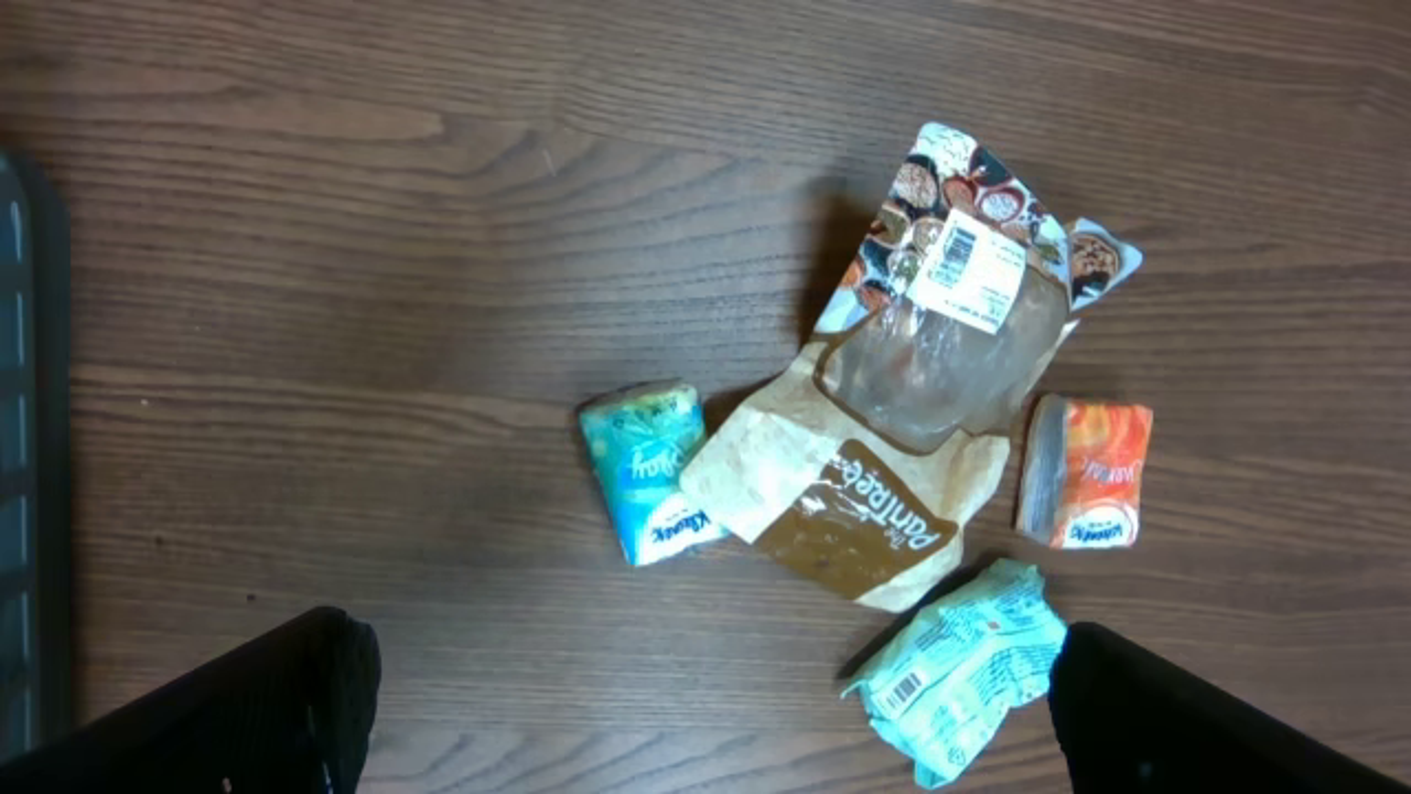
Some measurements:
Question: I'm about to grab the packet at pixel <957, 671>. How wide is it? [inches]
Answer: 2.7 inches

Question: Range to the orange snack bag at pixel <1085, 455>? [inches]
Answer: 13.8 inches

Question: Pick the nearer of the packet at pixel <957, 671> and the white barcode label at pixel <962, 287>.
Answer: the white barcode label

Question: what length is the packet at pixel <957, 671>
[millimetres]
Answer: 107 millimetres

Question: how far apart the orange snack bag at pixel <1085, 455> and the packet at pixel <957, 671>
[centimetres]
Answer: 12.5 centimetres

